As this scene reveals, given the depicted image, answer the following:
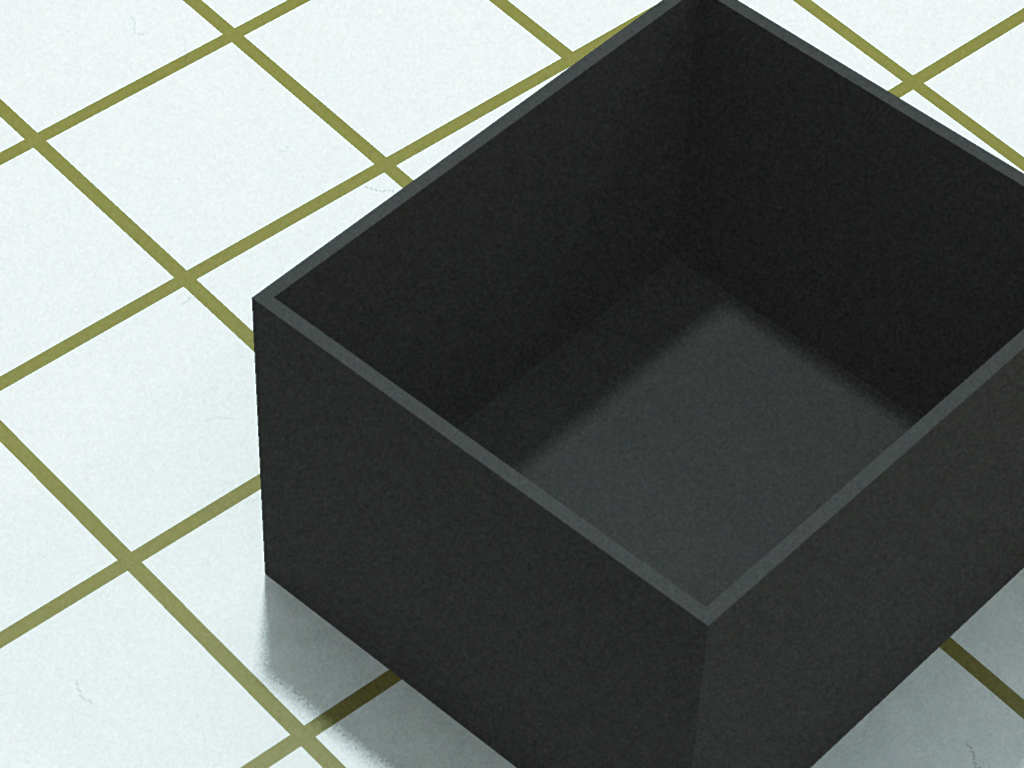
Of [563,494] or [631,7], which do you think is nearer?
[563,494]

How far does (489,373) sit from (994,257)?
4.16 inches

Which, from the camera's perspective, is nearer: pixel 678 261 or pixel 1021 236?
pixel 1021 236

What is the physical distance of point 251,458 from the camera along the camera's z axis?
66.2 centimetres

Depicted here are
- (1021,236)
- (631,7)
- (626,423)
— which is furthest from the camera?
(631,7)

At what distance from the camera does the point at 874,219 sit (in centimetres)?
64.5

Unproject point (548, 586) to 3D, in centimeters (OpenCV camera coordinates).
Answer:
(0.6, 3.5, 56.7)

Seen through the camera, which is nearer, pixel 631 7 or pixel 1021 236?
pixel 1021 236

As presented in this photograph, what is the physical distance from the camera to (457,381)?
655 mm

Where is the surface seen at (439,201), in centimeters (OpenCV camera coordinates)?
(-1.3, -3.4, 61.1)

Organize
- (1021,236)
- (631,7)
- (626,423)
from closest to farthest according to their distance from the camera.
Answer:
(1021,236) < (626,423) < (631,7)

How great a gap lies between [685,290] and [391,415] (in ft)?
0.445

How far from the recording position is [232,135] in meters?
0.725

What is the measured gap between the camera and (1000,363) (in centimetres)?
57.8

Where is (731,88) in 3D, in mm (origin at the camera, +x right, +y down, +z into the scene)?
(44, -59, 654)

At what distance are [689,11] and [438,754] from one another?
0.505ft

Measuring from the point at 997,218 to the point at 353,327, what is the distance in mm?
123

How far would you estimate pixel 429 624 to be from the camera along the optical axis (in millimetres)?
606

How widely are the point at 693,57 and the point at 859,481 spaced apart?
0.129 m

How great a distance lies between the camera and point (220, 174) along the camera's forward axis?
717 millimetres

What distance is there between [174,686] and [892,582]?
5.42 inches

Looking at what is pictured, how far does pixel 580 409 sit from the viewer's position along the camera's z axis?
66.9 cm

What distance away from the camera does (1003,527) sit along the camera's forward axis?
625 millimetres
